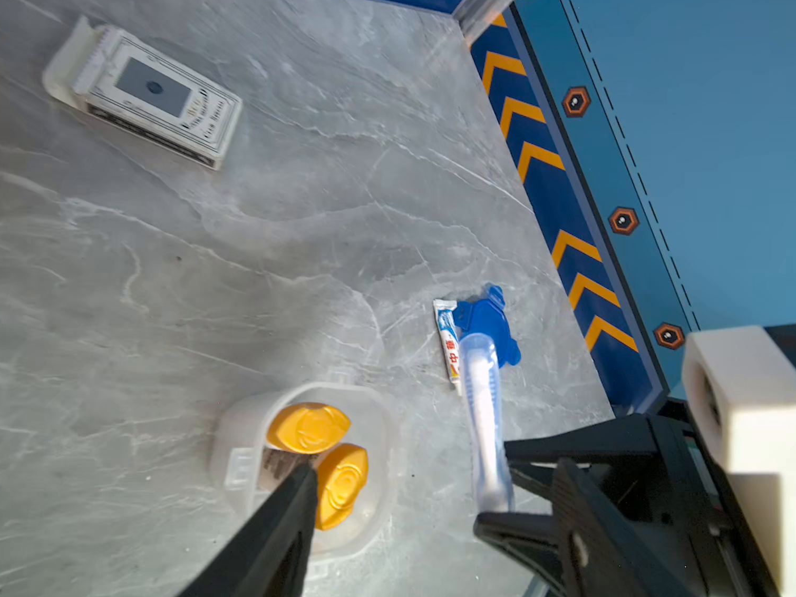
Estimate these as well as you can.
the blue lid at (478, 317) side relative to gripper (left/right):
Right.
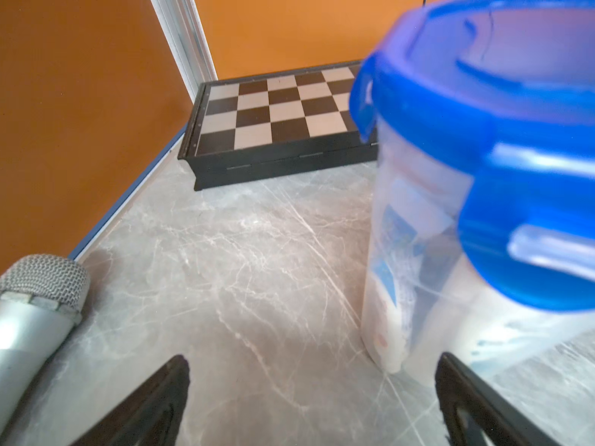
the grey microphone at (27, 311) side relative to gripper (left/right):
Left.
